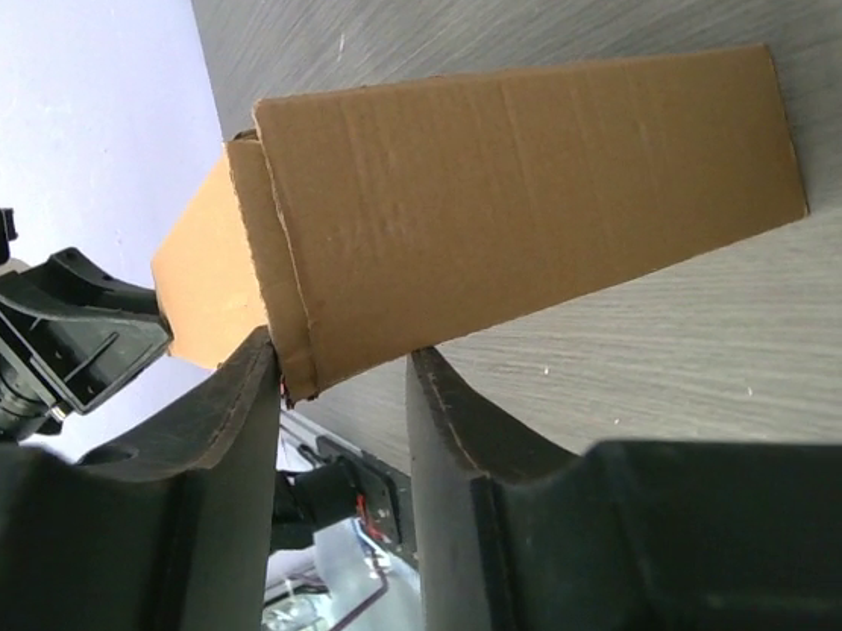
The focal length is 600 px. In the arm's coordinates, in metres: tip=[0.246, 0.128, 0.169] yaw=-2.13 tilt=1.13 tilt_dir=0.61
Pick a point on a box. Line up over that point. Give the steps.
Box: pixel (384, 222)
Going straight down, the gripper lands at: (740, 225)
Offset right in the image ≈ 0.009 m (measured in the arm's xy plane; from this camera angle, the point appears left of the landing spot)
Offset up in the image ≈ 0.036 m
Image right, in the arm's axes = (cos(yaw), sin(yaw)) = (cos(-2.13), sin(-2.13)) = (-0.531, -0.848)
Image up, in the arm's axes = (-sin(yaw), cos(yaw)) = (0.848, -0.531)
Move = offset right × image right + offset up × image up = 0.009 × (-0.531, -0.848) + 0.036 × (0.848, -0.531) = (0.026, -0.027) m
New position = tip + move = (0.246, 0.128) + (0.026, -0.027) = (0.272, 0.101) m
Distance to move = √(0.026² + (-0.027)²) = 0.037 m
Lined up before the move (within 0.02 m)? 0.037 ≥ 0.02, so no
